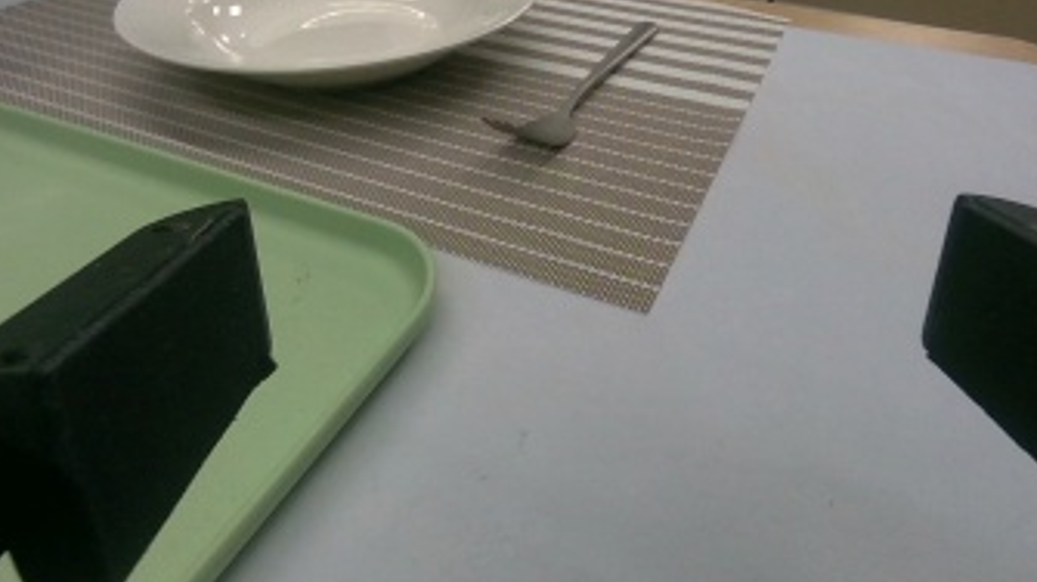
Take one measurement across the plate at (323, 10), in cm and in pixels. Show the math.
Real size ~ 20.2 cm
Opposite edges: (119, 9), (527, 9)
Size in the image = 527 - 119 = 408 px
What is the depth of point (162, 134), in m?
0.301
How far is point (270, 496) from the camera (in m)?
0.154
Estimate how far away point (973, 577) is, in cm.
14.9
